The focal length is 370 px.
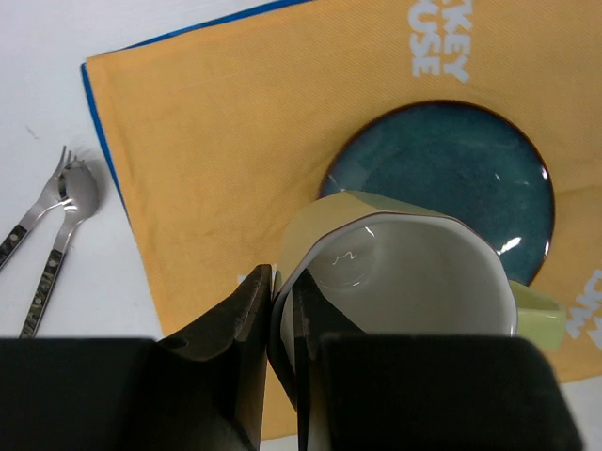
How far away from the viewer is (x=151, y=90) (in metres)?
0.332

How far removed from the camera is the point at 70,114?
0.339 metres

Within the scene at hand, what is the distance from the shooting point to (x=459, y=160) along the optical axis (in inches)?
12.97

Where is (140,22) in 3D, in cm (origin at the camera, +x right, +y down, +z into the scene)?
(-14.0, -18.7, 32.4)

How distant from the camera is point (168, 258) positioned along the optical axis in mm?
361

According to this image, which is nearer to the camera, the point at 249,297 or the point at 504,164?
the point at 249,297

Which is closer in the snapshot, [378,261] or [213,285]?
[378,261]

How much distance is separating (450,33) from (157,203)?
0.307 metres

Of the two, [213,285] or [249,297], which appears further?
[213,285]

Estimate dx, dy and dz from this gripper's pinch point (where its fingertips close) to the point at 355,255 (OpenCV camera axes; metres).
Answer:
(0.040, -0.003, 0.068)

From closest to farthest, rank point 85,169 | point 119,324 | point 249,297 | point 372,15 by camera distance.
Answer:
point 249,297
point 372,15
point 85,169
point 119,324

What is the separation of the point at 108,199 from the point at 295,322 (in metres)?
0.322

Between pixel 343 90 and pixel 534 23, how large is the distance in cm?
17.4

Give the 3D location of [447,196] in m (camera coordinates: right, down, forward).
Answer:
(0.139, -0.032, 0.339)

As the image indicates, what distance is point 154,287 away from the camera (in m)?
0.366

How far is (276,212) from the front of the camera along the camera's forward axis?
1.146 ft

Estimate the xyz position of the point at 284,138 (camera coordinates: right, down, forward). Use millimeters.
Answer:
(-12, -85, 338)

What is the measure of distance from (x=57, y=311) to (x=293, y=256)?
357mm

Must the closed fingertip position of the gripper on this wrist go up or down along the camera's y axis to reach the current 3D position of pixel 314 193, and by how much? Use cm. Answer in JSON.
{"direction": "up", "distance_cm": 5.3}

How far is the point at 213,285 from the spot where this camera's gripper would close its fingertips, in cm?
23.1

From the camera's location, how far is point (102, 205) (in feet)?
1.165

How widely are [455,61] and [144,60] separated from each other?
0.278m

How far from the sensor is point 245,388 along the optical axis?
0.079 meters

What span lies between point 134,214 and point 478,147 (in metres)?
0.324

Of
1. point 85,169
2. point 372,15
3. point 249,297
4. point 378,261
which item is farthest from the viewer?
point 85,169

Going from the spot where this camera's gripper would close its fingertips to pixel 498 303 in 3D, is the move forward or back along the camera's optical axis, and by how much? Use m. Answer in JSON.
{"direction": "back", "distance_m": 0.026}

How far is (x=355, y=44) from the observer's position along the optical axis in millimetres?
322
